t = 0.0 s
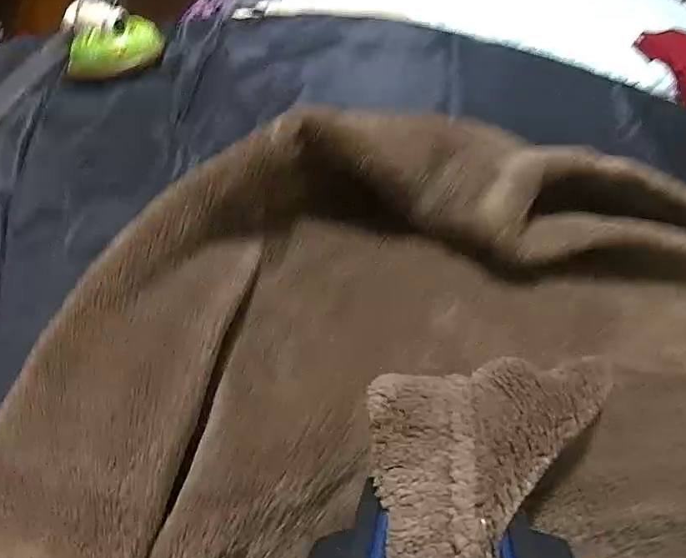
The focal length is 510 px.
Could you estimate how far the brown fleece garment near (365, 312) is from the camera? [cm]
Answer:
18.2
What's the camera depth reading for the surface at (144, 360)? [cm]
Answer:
14.0
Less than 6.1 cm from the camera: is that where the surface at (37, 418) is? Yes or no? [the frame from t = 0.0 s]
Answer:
No.
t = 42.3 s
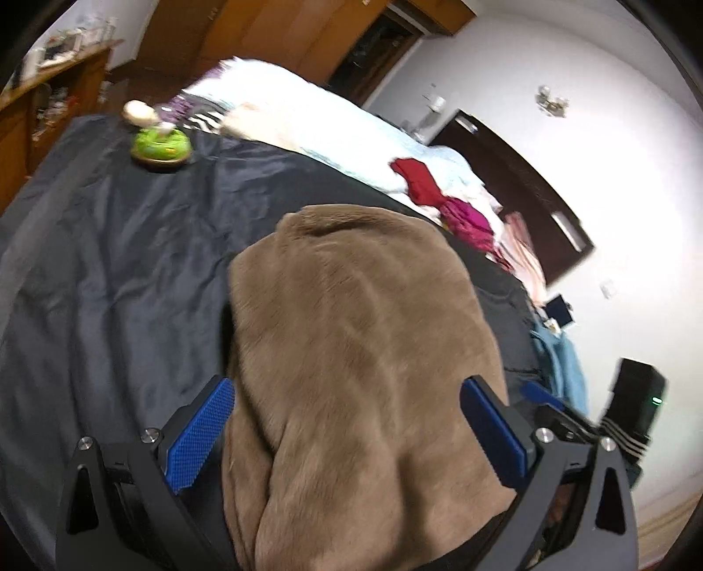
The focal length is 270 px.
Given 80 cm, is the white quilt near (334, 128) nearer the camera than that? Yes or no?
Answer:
No.
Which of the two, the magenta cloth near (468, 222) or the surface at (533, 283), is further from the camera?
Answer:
surface at (533, 283)
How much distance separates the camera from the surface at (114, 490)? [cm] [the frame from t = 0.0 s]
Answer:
11.5
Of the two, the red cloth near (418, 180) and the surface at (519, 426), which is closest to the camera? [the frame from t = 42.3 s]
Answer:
surface at (519, 426)
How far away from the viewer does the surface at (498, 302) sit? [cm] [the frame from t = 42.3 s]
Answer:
54.9
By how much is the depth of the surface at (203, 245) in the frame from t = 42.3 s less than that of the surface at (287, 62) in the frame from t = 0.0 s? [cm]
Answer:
12.4
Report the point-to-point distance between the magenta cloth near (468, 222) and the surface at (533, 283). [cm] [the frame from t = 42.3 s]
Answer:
62.8
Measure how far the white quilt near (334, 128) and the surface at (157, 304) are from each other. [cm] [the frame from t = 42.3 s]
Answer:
116.3
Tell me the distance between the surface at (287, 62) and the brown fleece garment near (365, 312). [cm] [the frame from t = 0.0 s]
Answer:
24.1
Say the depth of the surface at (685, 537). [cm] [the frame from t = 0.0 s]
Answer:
12.4
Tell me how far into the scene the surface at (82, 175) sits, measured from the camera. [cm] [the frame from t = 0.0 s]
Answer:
25.4
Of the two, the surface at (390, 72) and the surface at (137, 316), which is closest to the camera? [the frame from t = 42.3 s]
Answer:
surface at (137, 316)
